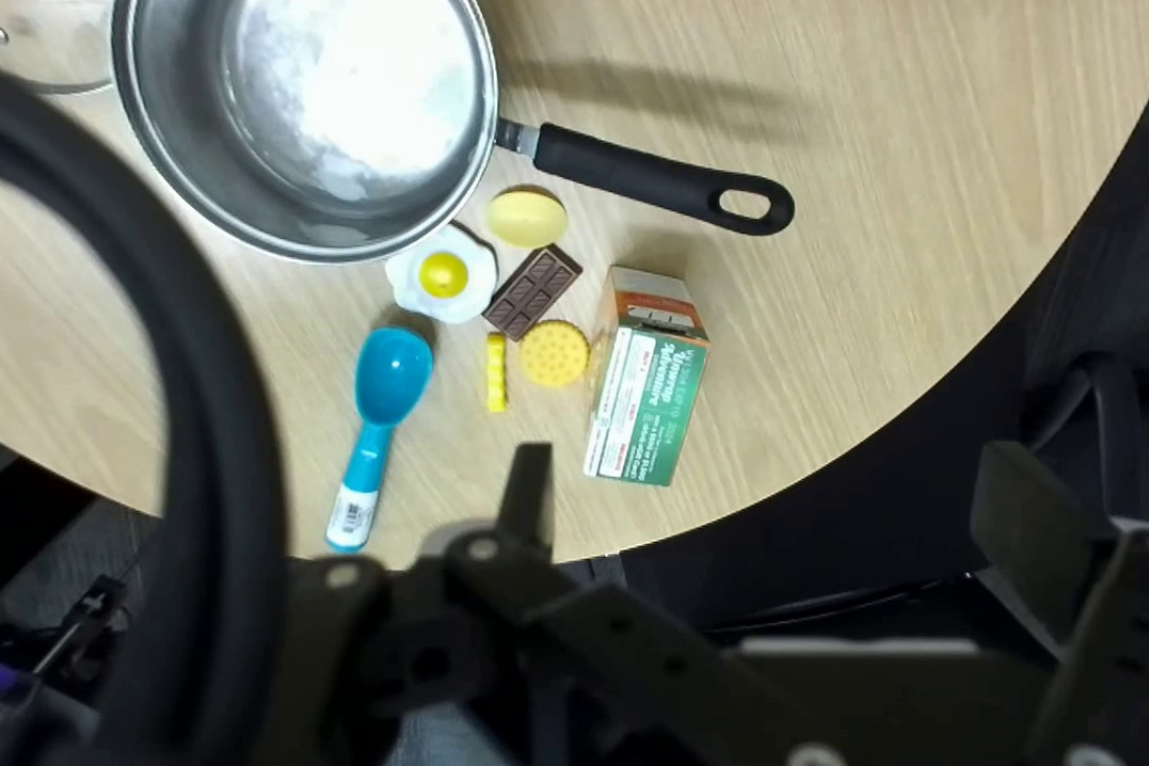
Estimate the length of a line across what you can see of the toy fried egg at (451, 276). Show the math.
True size ≈ 7.0 cm
Endpoints: (399, 306), (493, 253)
Apparent size = √((493 - 399)² + (306 - 253)²) = 108 px
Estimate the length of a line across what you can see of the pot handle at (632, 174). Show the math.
True size ≈ 13.1 cm
Endpoints: (533, 150), (792, 215)
Apparent size = √((792 - 533)² + (215 - 150)²) = 267 px
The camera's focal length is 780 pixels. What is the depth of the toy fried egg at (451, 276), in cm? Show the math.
Depth = focal length × true size / apparent size = 780 × 7.0 / 108 = 50.6 cm
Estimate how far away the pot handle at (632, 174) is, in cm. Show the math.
Depth = focal length × true size / apparent size = 780 × 13.1 / 267 = 38.3 cm
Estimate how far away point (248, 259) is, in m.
0.493
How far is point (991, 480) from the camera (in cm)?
15.4
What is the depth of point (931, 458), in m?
0.880
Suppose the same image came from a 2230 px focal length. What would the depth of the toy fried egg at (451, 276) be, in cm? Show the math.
Depth = focal length × true size / apparent size = 2230 × 7.0 / 108 = 144.5 cm
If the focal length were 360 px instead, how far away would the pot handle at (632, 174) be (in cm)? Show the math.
Depth = focal length × true size / apparent size = 360 × 13.1 / 267 = 17.7 cm
